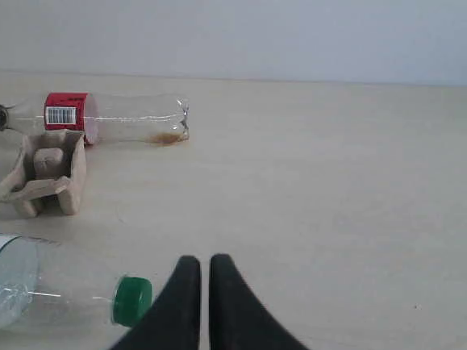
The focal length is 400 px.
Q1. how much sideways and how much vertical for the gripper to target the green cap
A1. 4.8 centimeters left and 9.8 centimeters down should do it.

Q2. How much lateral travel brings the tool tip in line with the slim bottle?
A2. Maybe 11.3 centimeters left.

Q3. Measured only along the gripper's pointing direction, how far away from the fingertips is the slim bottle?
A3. It's 38.6 centimeters.

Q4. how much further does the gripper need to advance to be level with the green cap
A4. Roughly 11.9 centimeters.

